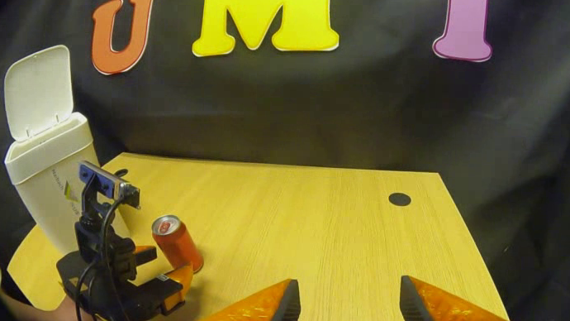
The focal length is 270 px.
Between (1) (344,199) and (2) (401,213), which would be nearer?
(2) (401,213)

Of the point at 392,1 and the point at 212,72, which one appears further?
the point at 212,72

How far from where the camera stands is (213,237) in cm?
49.5

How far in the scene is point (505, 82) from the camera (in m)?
0.435

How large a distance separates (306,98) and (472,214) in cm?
63.9

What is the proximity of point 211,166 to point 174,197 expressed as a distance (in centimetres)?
17.1

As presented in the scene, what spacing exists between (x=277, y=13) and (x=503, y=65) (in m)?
0.534

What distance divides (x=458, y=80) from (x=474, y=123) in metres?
0.138

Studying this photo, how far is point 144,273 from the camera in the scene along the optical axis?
398mm

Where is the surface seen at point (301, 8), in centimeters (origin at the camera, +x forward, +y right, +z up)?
(47.2, 1.4, 36.0)

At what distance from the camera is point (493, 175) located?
1.864ft

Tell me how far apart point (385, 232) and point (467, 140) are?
0.352 m

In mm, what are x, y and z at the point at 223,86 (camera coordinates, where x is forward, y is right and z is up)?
(611, -157, 200)

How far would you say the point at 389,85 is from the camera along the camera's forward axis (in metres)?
0.524

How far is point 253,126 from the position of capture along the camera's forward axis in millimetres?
664

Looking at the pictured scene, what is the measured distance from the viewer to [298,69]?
21.56 inches

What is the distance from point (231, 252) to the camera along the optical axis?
45.6 cm

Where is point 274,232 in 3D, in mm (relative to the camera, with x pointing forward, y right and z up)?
(504, -25, -158)

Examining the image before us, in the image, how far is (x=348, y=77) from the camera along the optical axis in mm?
533

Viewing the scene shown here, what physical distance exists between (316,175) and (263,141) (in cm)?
17.4
